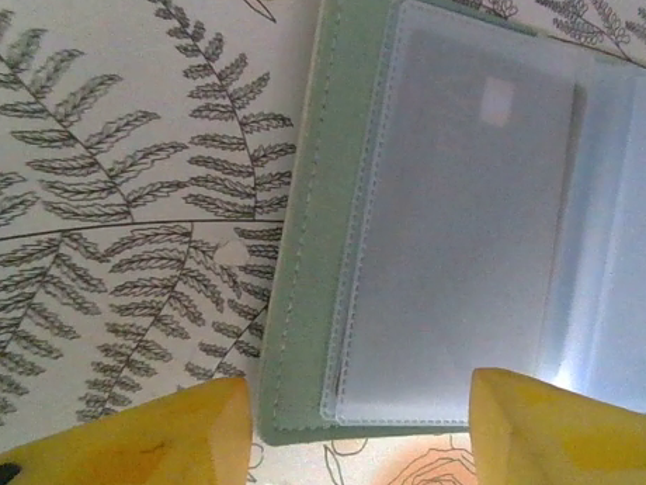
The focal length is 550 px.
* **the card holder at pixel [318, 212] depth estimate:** 4.6 in.
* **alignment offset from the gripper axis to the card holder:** 0.3 in left; 0.7 in up.
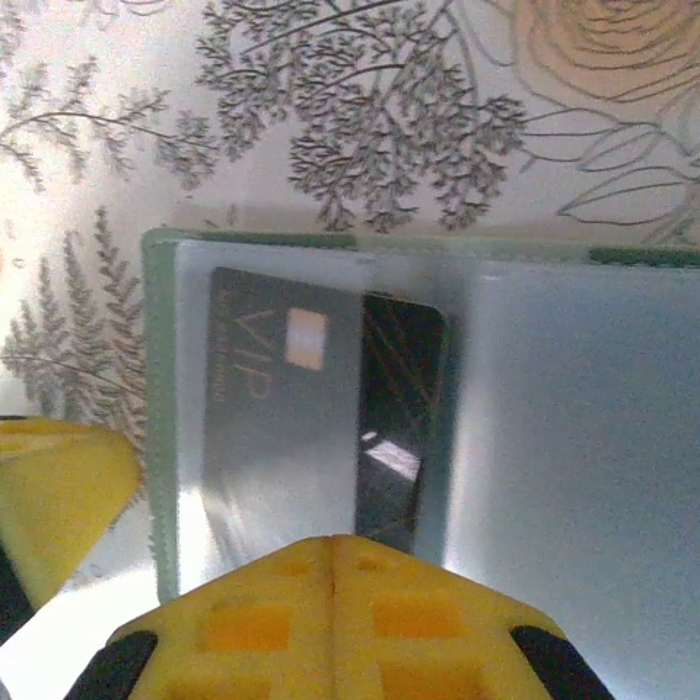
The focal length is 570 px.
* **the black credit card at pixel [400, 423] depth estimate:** 4.1 in.
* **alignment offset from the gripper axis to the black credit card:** 0.5 in right; 0.6 in up.
